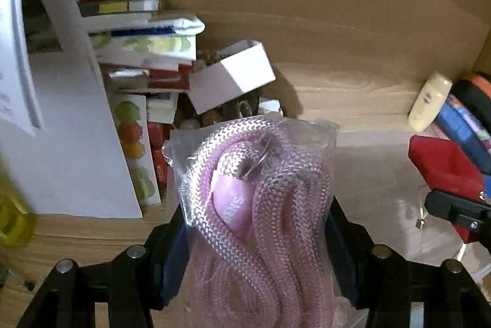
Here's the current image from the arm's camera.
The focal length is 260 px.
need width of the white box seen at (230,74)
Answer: 1.3 in.
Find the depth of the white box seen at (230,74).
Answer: 7.9 in.
